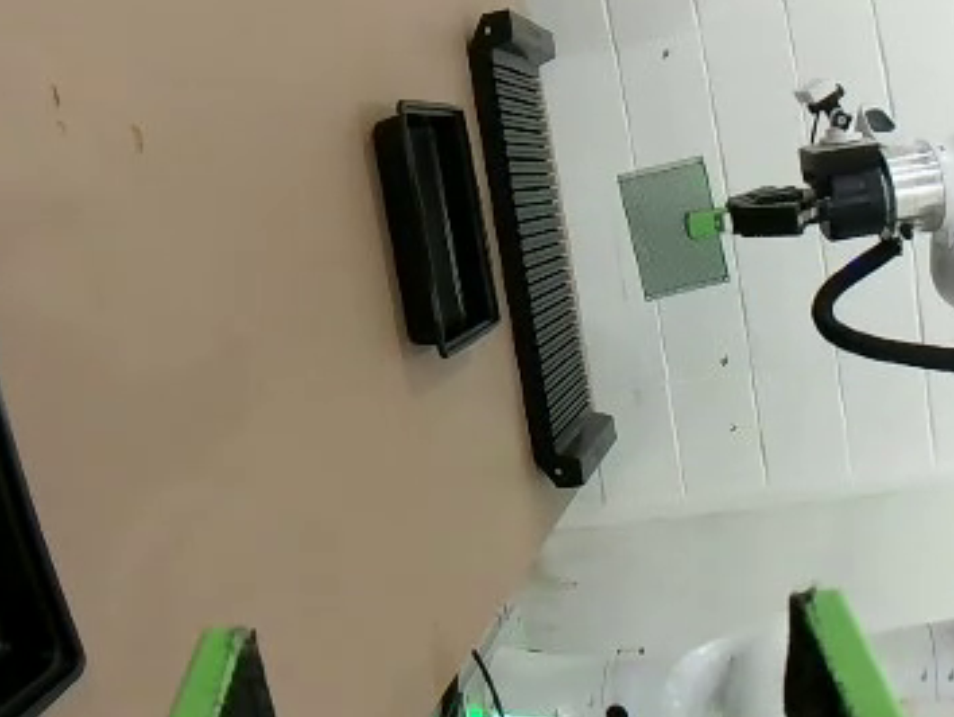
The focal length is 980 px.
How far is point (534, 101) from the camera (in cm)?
104.5
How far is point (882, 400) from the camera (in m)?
2.055
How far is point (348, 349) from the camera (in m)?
0.612
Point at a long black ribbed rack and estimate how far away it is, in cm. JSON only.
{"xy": [572, 435], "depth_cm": 102.3}
